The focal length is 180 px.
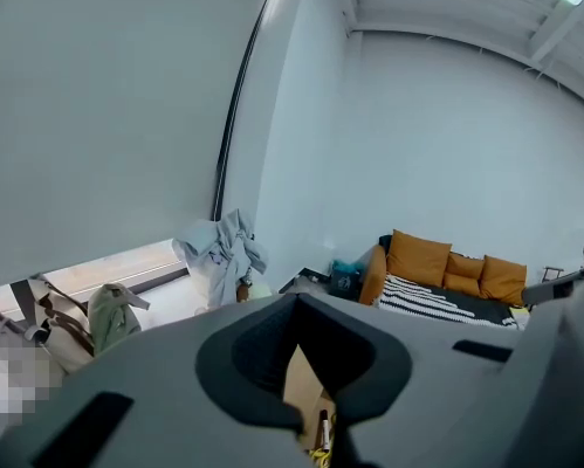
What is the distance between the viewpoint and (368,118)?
1.33 meters

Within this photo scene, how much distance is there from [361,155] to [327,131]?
1.300 feet

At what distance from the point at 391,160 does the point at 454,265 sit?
3.489ft

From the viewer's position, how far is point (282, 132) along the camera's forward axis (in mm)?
784

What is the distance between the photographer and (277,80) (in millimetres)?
624

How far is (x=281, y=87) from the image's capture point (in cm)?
64.3

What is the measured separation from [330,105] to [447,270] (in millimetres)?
1723

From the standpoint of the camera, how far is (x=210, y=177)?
0.82 m

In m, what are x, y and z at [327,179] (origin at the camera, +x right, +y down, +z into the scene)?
(0.338, -0.517, 1.612)

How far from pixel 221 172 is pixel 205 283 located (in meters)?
0.55

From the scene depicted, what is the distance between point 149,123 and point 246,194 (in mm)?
515

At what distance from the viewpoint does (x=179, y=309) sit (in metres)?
0.68

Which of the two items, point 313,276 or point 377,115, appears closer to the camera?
point 377,115

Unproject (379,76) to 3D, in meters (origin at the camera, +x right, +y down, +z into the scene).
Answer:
(0.843, -1.462, 1.166)

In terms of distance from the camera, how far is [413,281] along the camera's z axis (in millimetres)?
1253

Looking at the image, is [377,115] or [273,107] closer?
[273,107]

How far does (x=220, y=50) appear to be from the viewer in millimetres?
515

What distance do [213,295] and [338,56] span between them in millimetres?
1949

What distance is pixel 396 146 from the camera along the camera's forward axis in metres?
1.30

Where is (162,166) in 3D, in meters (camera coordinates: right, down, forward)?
(-0.522, -0.253, 0.579)

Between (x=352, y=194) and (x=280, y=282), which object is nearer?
(x=280, y=282)
